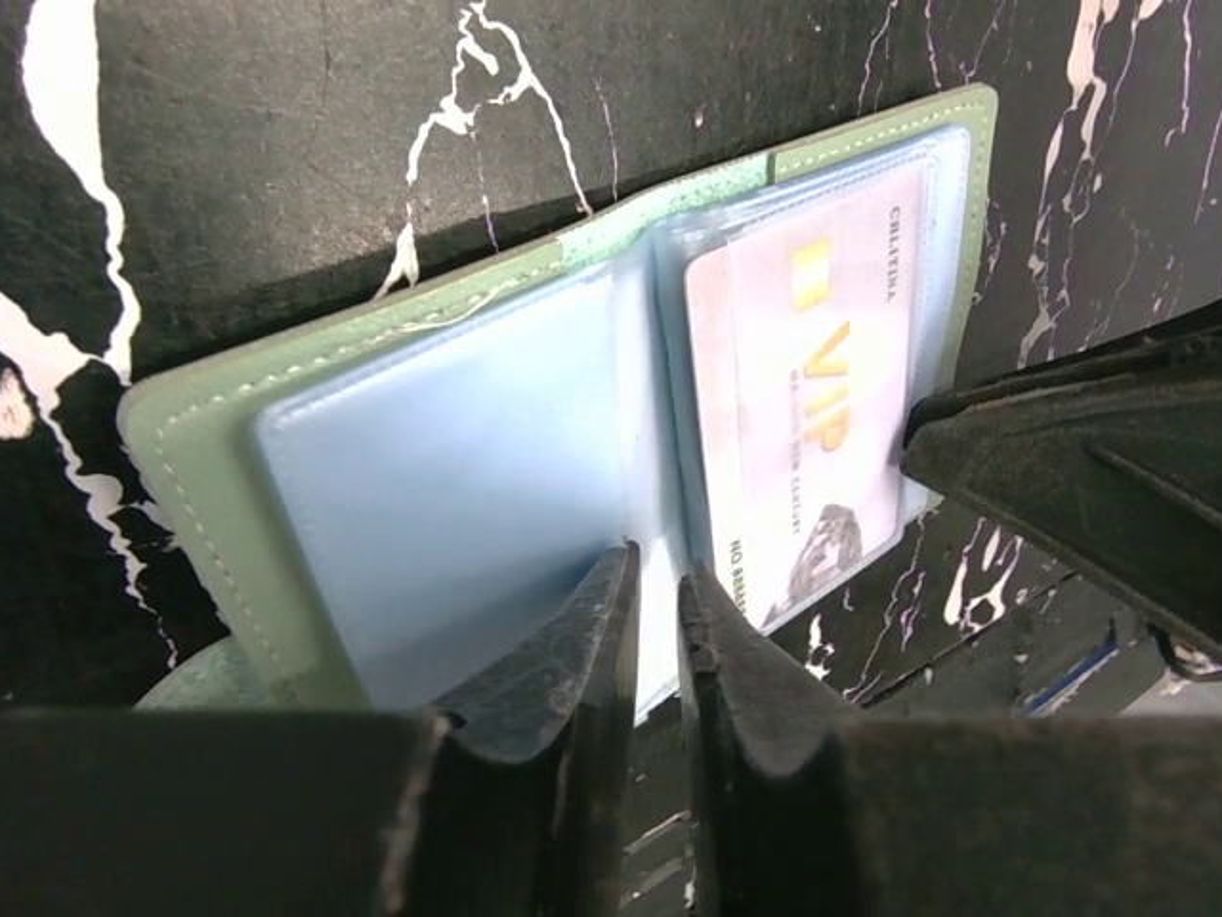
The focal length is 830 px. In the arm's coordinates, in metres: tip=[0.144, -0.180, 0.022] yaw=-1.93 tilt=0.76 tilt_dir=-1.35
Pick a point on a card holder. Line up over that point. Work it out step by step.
Card holder: pixel (386, 478)
Where the gripper would land: (637, 552)
Error right in the image: about -0.043 m
Error up in the image: about 0.031 m
Image right, in the arm's axes = (cos(yaw), sin(yaw)) = (cos(-1.93), sin(-1.93)) = (-0.352, -0.936)
Image up, in the arm's axes = (-sin(yaw), cos(yaw)) = (0.936, -0.352)
Move = error right * image right + error up * image up = -0.043 * (-0.352, -0.936) + 0.031 * (0.936, -0.352) = (0.044, 0.029) m
Target = tip + move = (0.144, -0.180) + (0.044, 0.029) = (0.188, -0.151) m
Length of the move = sqrt(0.044^2 + 0.029^2) = 0.053 m
Lined up to begin with (within 0.02 m)? 0.053 >= 0.02, so no
